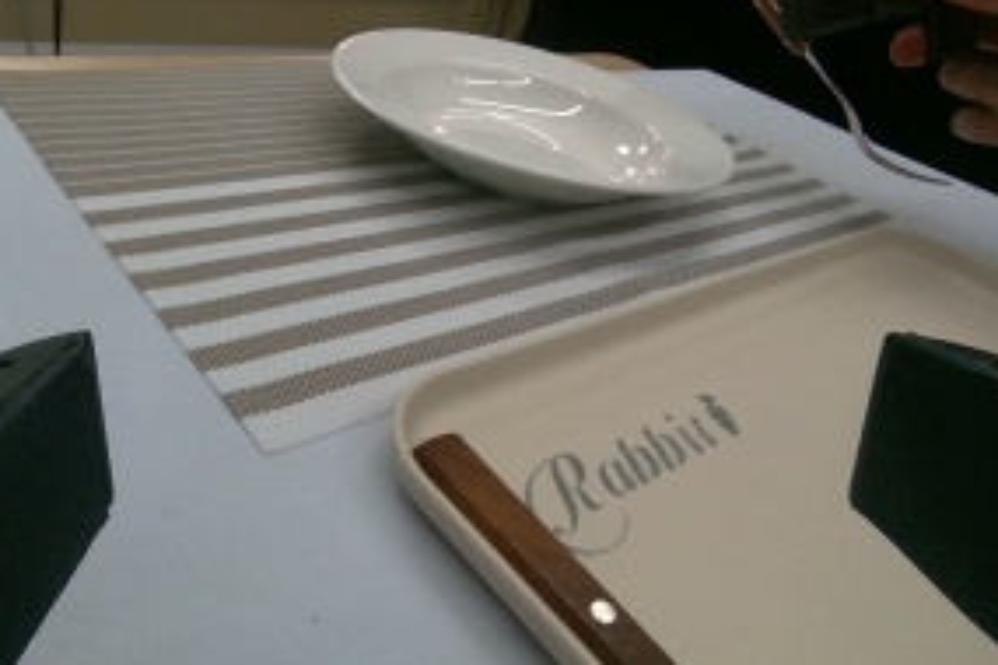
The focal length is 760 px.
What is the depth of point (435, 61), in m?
0.446
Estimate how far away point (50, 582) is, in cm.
7.9
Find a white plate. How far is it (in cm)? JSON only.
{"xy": [544, 127], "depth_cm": 45.5}
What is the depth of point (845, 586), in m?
0.207
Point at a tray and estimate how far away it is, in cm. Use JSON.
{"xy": [663, 425], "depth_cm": 24.8}
